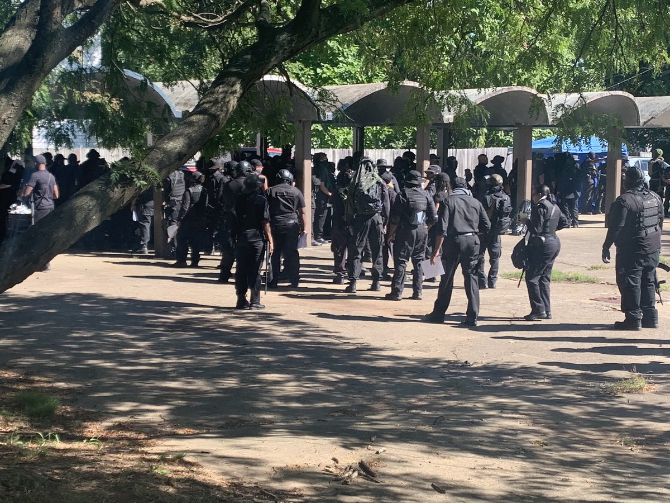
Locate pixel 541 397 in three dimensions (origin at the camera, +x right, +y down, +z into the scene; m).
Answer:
(1.84, 1.30, 7.83)

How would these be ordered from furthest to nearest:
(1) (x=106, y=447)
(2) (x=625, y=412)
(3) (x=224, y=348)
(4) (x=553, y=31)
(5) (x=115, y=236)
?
1. (5) (x=115, y=236)
2. (4) (x=553, y=31)
3. (3) (x=224, y=348)
4. (2) (x=625, y=412)
5. (1) (x=106, y=447)

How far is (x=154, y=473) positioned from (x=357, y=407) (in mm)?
2427

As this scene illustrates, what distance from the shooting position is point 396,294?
42.2 ft

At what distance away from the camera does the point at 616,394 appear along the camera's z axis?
312 inches

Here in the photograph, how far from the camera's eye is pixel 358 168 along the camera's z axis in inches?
527

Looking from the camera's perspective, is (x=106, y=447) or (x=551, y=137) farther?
(x=551, y=137)

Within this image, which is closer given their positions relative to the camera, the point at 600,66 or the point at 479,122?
the point at 600,66

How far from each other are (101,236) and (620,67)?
11832mm

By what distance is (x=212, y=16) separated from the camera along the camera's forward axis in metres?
10.7

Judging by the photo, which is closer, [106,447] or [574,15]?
[106,447]

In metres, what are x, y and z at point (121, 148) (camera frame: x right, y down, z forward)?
(-2.09, -1.00, 8.58)

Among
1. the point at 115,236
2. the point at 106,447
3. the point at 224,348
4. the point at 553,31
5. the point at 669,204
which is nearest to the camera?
the point at 106,447

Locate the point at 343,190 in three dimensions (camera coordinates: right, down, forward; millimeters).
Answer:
(127, -951, 13781)

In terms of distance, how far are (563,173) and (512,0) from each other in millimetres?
14054

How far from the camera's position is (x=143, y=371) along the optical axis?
8586 mm

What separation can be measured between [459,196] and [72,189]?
10.6 metres

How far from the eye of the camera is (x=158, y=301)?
40.9ft

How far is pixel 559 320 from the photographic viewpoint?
1137cm

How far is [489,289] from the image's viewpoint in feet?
46.1

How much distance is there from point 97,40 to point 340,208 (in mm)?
5297

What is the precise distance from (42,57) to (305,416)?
3.44 metres

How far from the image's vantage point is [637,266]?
10.5m
